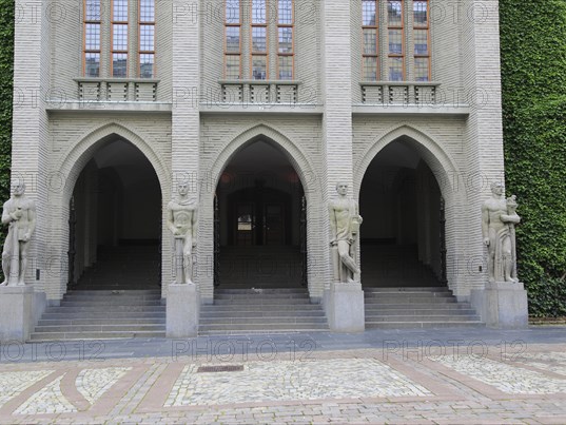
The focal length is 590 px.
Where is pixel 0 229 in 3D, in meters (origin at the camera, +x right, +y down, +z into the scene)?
(-7.34, 0.44, 15.29)

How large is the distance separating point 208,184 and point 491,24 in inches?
354

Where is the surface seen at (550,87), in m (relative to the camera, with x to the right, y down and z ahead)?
(7.75, -3.63, 17.25)

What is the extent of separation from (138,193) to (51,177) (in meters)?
10.7

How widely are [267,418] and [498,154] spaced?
1200 centimetres

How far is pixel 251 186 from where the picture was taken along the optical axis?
26639 millimetres

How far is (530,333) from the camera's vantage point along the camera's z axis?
13.9m

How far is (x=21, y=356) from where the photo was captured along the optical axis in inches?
451

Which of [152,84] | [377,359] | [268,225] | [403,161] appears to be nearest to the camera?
[377,359]

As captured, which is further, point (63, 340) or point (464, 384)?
point (63, 340)

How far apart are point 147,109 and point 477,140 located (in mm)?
9021

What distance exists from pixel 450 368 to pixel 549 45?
11959 mm

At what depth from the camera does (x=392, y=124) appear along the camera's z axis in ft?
55.3

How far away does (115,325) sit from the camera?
14586 mm

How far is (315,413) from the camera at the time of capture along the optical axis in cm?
669

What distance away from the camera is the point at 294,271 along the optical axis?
2091cm

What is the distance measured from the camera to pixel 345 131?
15860mm

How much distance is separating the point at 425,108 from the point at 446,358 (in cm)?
828

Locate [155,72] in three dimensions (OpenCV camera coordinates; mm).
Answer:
(-3716, -4083, 17186)

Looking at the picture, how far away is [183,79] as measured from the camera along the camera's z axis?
15700 millimetres

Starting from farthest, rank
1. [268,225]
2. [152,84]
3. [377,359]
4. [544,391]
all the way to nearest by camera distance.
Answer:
1. [268,225]
2. [152,84]
3. [377,359]
4. [544,391]

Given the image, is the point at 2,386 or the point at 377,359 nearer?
the point at 2,386

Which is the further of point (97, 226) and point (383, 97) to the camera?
point (97, 226)
